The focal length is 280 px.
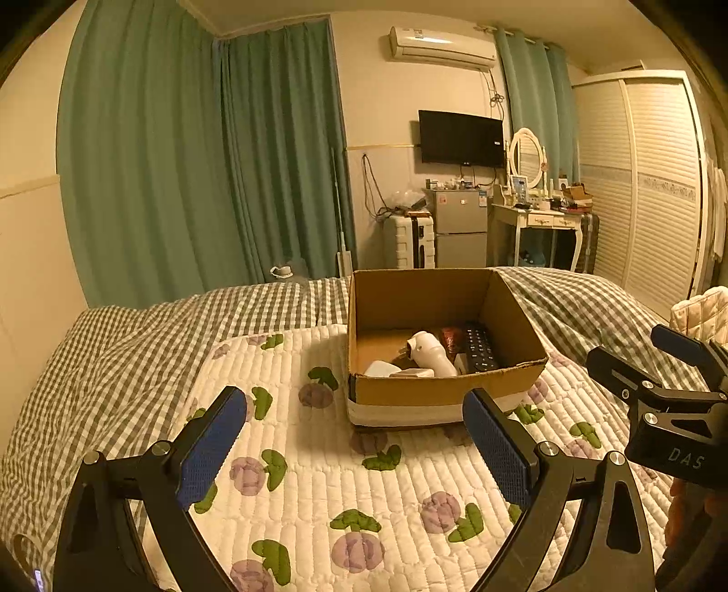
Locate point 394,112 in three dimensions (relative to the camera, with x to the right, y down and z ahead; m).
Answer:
(0.317, -1.536, 1.757)

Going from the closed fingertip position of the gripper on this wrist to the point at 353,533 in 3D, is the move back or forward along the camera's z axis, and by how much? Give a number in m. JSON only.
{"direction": "forward", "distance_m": 0.073}

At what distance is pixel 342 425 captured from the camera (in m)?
0.323

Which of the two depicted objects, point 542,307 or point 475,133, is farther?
point 475,133

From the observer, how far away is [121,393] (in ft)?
0.975

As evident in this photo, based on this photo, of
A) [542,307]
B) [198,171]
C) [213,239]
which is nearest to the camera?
[542,307]

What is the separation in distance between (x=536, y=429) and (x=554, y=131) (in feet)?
9.051

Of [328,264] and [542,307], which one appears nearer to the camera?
[542,307]

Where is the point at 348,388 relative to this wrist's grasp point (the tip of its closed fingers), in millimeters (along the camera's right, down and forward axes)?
(-4, 40, 135)

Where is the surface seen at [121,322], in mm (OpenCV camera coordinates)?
(-614, 30, 555)

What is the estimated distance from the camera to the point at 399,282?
400 mm

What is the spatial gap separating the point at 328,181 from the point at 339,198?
169 mm

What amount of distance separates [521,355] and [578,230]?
7.401ft

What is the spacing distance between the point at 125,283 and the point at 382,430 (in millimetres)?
1138

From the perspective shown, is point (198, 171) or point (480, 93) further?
point (480, 93)

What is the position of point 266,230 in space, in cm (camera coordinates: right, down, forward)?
(-71.4, -66.3, 216.4)

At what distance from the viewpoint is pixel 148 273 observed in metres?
1.010

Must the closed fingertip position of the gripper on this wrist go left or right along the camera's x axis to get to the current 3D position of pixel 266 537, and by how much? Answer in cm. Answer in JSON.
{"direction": "left", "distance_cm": 8.0}

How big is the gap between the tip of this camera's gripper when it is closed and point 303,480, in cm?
19.9

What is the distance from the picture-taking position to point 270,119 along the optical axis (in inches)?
69.62

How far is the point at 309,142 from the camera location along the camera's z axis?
6.217 feet

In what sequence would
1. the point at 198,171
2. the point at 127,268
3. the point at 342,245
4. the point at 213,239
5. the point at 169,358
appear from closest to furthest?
1. the point at 169,358
2. the point at 127,268
3. the point at 198,171
4. the point at 213,239
5. the point at 342,245

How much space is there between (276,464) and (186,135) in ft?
5.817

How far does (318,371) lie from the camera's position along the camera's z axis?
0.394 m

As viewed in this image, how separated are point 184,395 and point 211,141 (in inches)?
78.46

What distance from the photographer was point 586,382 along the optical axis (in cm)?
28.2

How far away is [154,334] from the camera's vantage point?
43.5 centimetres
